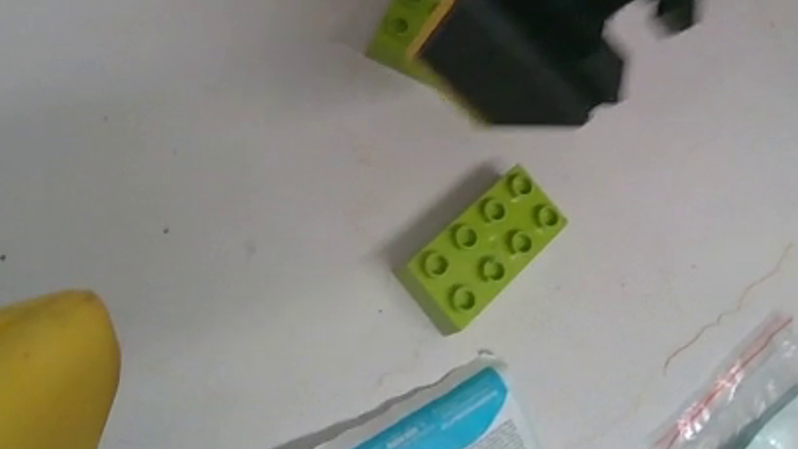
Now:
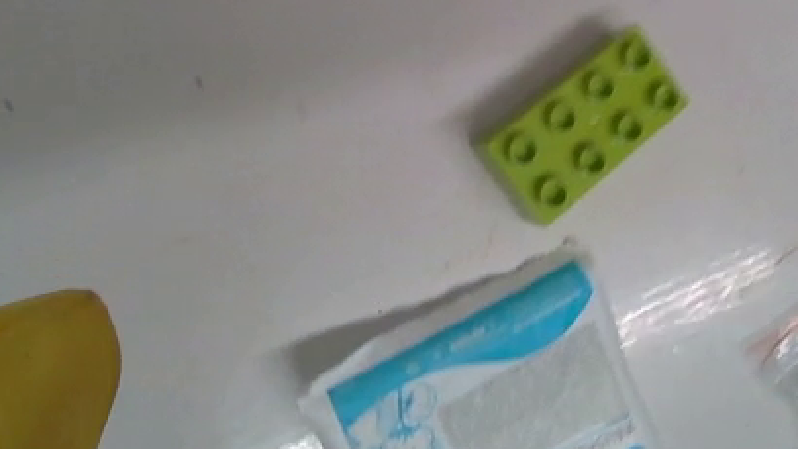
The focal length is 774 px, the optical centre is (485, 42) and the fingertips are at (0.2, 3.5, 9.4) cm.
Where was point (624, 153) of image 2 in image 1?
[520, 265]
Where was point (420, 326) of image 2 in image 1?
[359, 432]
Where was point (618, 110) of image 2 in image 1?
[511, 229]
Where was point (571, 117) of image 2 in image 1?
[474, 237]
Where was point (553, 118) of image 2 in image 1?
[459, 238]
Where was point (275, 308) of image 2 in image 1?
[230, 427]
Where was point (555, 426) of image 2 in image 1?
out of view
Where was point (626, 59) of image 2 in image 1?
[513, 189]
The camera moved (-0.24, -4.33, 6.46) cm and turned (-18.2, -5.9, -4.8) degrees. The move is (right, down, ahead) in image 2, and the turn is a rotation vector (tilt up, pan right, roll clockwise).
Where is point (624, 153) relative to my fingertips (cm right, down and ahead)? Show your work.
Same point in image 1: (520, 265)
Lens distortion: small
Corrected for the turn = (520, 265) rotated by (18.2, 5.9, 4.8) degrees = (590, 20)
Shift in y = 20 - 153 = -133 px
Pixels from centre = 20 - 42 = -22 px
Depth = (focal length * move down - pixels from centre * move ahead) / shift = (774 * (-4.33) - (-22) * 6.46) / (-133) = (-3351.42 - (-142.12)) / (-133) = -3209.3 / (-133) = 24.1 cm
Right of the camera = (x - centre x) * depth / focal length = (624 - 485) * 24.1 / 774 = 4.3 cm
Down from the camera = (y - centre y) * depth / focal length = (153 - 42) * 24.1 / 774 = 3.5 cm
From the fingertips = (right, down, depth) - fingertips = (4.3, 3.5, 24.1) - (0.2, 3.5, 9.4) = (4.1, 0.0, 14.7) cm
Between the fingers? no
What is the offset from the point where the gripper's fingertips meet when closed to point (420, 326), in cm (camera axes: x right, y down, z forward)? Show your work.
Same point in image 1: (359, 432)
Lens distortion: small
Corrected for the turn = (359, 432) rotated by (18.2, 5.9, 4.8) degrees = (429, 148)
Shift in y = 148 - 326 = -178 px
Pixels from centre = 148 - 42 = 106 px
Depth = (focal length * move down - pixels from centre * move ahead) / shift = (774 * (-4.33) - 106 * 6.46) / (-178) = (-3351.42 - 684.76) / (-178) = -4036.18 / (-178) = 22.7 cm
Right of the camera = (x - centre x) * depth / focal length = (420 - 485) * 22.7 / 774 = -1.9 cm
Down from the camera = (y - centre y) * depth / focal length = (326 - 42) * 22.7 / 774 = 8.3 cm
From the fingertips = (right, down, depth) - fingertips = (-1.9, 8.3, 22.7) - (0.2, 3.5, 9.4) = (-2.1, 4.8, 13.3) cm
Between the fingers? no
